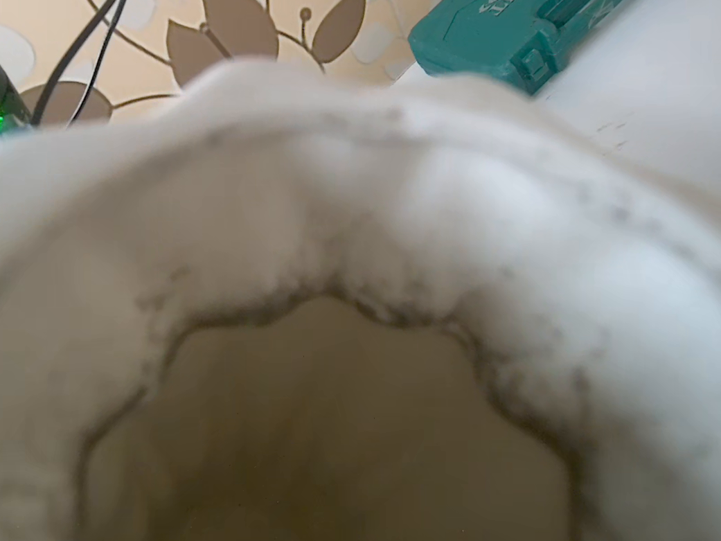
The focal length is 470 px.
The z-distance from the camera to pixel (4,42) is 46 centimeters.
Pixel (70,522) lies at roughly 6 centimeters from the camera.
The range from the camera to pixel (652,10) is 48 centimeters.
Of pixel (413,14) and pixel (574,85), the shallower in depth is pixel (574,85).
